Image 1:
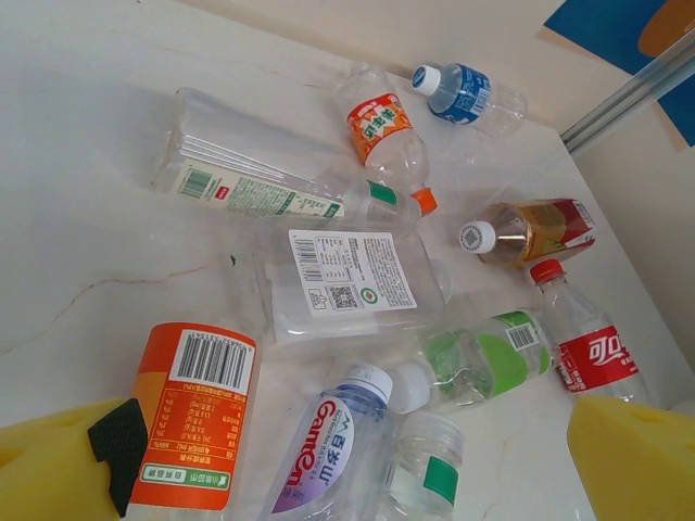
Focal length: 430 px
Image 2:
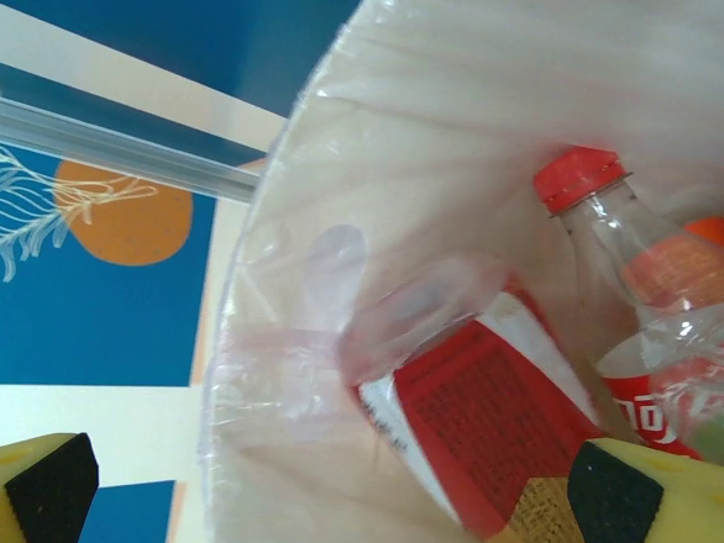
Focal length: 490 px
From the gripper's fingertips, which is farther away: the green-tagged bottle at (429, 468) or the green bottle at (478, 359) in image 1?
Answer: The green bottle
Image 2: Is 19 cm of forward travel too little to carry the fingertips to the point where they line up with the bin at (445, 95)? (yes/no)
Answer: No
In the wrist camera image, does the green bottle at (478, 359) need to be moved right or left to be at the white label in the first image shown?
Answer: Left
